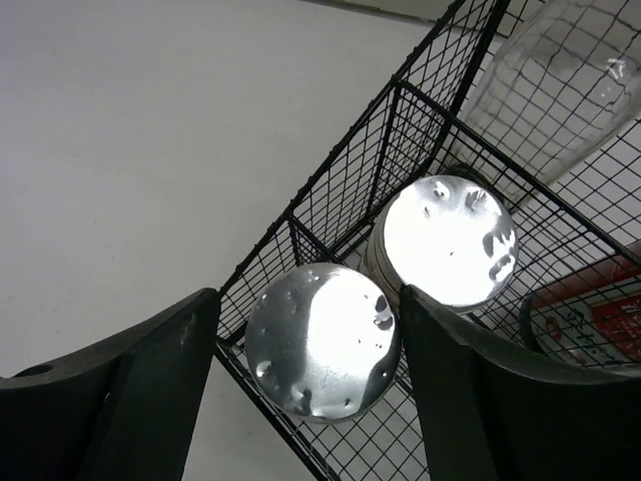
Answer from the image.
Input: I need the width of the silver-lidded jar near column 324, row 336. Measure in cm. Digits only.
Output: 5.6
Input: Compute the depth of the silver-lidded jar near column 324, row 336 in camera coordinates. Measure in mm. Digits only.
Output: 142
